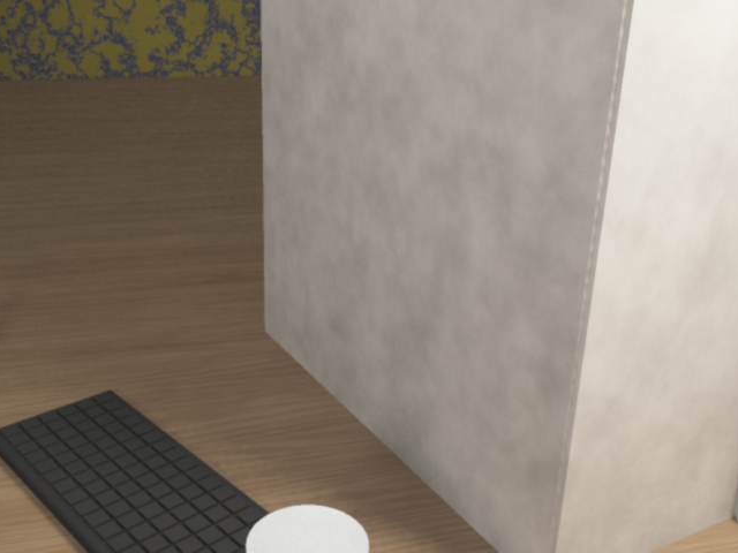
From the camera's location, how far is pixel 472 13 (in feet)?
1.960

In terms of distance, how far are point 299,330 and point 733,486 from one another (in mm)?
463

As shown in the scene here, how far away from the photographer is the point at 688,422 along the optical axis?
64.9 cm

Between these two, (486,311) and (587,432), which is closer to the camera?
(587,432)

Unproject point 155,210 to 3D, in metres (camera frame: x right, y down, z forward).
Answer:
(-0.382, -0.118, 1.490)

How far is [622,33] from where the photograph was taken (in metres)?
0.488

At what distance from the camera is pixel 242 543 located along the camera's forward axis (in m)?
0.646

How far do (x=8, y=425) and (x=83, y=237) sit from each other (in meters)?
0.597

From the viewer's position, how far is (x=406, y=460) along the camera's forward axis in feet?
2.565

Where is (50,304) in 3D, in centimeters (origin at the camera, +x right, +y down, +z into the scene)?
(-41.8, 3.7, 109.1)

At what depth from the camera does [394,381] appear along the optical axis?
0.777m

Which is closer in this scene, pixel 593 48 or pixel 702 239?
pixel 593 48

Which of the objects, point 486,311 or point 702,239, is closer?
point 702,239

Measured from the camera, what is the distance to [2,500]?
0.708 metres

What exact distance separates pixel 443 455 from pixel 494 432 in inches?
3.30

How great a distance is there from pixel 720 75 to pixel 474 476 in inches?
13.88

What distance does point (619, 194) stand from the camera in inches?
20.70
